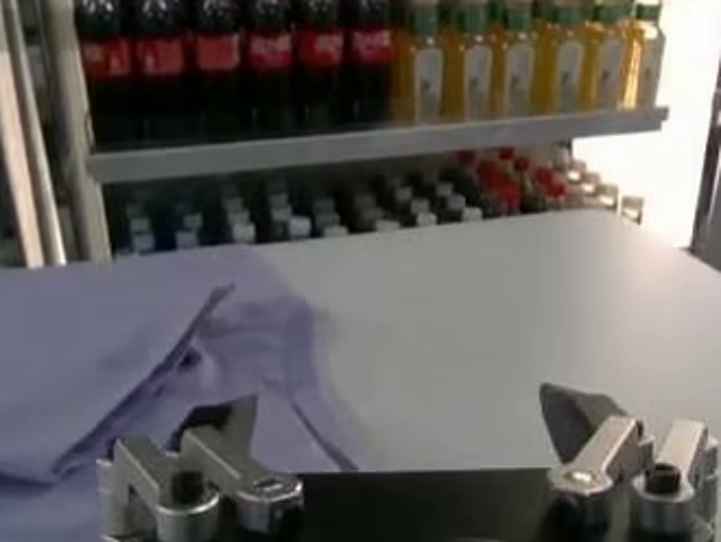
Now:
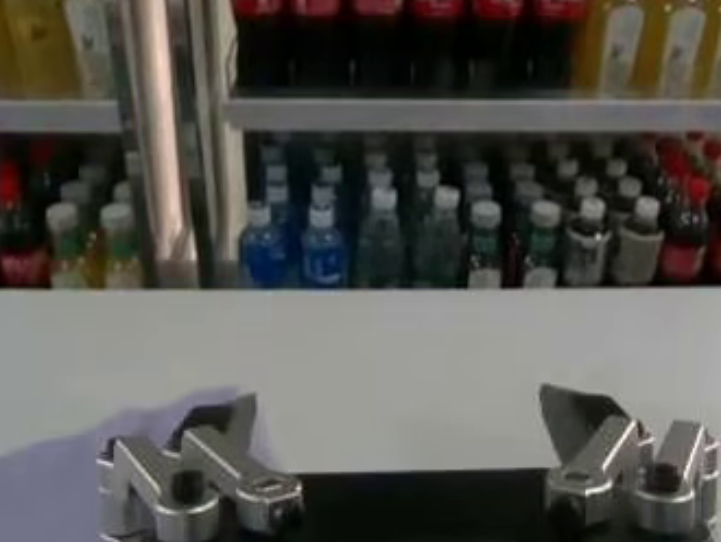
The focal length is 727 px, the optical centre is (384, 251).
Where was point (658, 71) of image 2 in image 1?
[462, 99]
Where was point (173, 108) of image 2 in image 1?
[40, 162]
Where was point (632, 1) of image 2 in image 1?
[432, 44]
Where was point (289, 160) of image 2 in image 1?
[151, 213]
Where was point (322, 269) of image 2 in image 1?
hidden
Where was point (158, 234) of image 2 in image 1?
hidden
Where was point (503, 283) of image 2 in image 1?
hidden
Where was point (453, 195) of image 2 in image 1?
[305, 223]
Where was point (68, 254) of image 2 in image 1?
out of view
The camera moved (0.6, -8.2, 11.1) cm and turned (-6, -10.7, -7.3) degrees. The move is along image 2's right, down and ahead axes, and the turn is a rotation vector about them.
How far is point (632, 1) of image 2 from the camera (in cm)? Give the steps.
Same point in image 1: (432, 44)
Lens distortion: small
Corrected for the turn = (432, 44) rotated by (6, 10.7, 7.3) degrees = (609, -33)
Parallax in y = -33 - 1 = -34 px
Pixels from centre = -33 - 251 = -284 px
Depth = (focal length * move down - pixels from centre * move ahead) / parallax = (727 * (-8.2) - (-284) * 11.1) / (-34) = (-5961.4 - (-3152.4)) / (-34) = -2809 / (-34) = 82.6 cm
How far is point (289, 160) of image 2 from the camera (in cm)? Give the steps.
Same point in image 1: (151, 213)
Lens distortion: small
Corrected for the turn = (151, 213) rotated by (6, 10.7, 7.3) degrees = (303, 119)
Parallax in y = 119 - 160 = -41 px
Pixels from centre = 119 - 251 = -132 px
Depth = (focal length * move down - pixels from centre * move ahead) / parallax = (727 * (-8.2) - (-132) * 11.1) / (-41) = (-5961.4 - (-1465.2)) / (-41) = -4496.2 / (-41) = 109.7 cm
